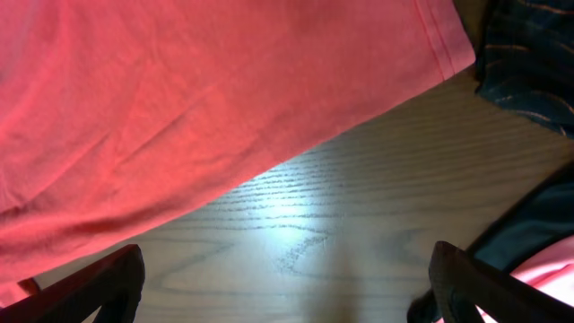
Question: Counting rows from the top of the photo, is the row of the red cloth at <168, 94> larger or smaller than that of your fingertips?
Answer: The row number is smaller for the red cloth at <168, 94>.

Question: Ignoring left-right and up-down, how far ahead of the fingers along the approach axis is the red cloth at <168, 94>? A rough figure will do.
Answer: About 141 millimeters along the axis.

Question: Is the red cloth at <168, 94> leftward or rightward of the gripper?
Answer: Pretty sure it's left.

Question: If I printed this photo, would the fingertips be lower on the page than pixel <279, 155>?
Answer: Yes.

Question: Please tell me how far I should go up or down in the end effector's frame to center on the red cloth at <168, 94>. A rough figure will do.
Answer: About 27 millimeters up.

